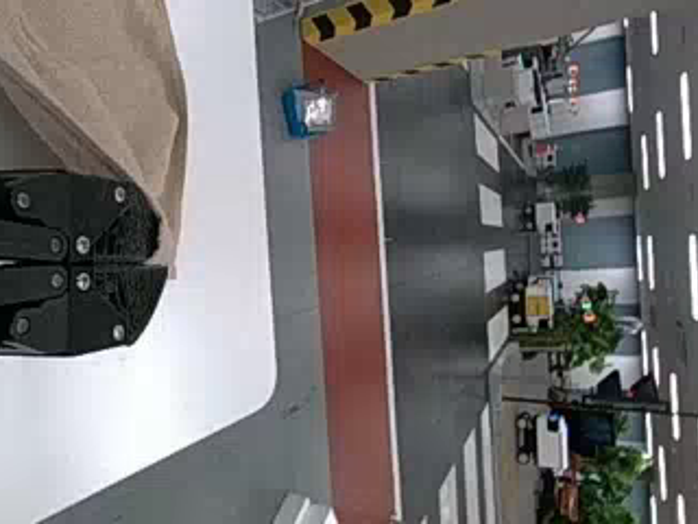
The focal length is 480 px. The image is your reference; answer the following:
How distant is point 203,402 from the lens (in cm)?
47.0

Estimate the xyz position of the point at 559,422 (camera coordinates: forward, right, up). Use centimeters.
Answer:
(722.9, 314.4, -240.4)

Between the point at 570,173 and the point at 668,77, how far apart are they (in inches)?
193.88

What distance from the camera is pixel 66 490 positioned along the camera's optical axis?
0.340m

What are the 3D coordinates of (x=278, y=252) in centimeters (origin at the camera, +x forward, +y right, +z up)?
(207.6, -31.4, 4.3)

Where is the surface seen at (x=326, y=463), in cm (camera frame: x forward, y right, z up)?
(232.7, -11.5, -99.4)

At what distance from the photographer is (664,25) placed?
8098mm

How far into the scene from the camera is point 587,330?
8164mm

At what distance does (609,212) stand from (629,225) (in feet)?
1.889

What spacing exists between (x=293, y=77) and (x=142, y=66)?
2.000 meters

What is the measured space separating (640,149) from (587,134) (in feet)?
4.864

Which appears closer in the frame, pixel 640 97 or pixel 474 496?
pixel 474 496

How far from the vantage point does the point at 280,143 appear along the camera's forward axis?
2135 millimetres

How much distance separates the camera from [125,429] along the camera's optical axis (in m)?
0.388

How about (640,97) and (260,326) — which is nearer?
(260,326)

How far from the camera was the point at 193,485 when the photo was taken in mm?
1526

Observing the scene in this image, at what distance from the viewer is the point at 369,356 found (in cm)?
293.6

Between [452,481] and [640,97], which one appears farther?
[640,97]

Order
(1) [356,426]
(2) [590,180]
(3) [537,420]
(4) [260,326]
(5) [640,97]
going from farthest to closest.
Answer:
(2) [590,180], (5) [640,97], (3) [537,420], (1) [356,426], (4) [260,326]

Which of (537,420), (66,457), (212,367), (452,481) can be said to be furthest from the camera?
(537,420)

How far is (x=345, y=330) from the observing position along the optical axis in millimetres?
2645

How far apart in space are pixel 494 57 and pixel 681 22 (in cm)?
310.5

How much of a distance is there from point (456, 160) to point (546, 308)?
401.7 cm
